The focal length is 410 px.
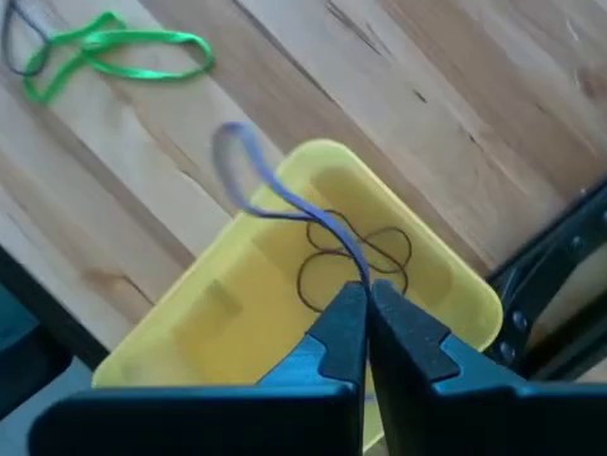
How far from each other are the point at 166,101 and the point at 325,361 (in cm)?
23.6

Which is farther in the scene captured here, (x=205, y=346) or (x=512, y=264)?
(x=205, y=346)

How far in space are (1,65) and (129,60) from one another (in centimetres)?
8.6

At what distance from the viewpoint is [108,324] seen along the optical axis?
11.40 inches

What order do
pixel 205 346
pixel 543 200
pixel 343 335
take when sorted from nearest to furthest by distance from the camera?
pixel 343 335
pixel 543 200
pixel 205 346

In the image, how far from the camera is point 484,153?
0.23 m

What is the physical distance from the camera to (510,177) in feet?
0.76

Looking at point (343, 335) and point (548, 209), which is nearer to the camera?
point (343, 335)

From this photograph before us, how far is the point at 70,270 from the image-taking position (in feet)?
0.94

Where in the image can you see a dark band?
[251,177]

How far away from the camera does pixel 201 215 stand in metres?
0.27

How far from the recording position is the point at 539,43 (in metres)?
0.22

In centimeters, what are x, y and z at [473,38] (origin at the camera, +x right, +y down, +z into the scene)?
(9.6, -10.7, 22.5)

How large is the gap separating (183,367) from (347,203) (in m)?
0.16

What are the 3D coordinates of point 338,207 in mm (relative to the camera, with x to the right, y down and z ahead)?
(22, -13, 251)

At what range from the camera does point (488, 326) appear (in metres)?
0.20

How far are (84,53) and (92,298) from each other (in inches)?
6.20

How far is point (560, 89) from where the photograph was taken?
0.726 feet
